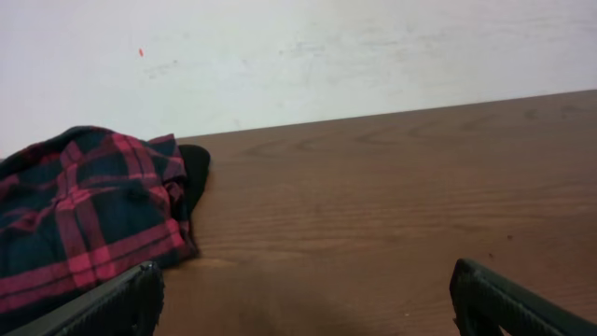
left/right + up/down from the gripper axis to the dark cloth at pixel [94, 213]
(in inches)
left 7.1, then down 3.1

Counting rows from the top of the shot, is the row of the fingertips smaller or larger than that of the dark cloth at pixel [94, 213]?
larger

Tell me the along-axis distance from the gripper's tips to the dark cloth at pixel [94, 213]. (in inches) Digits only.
5.8

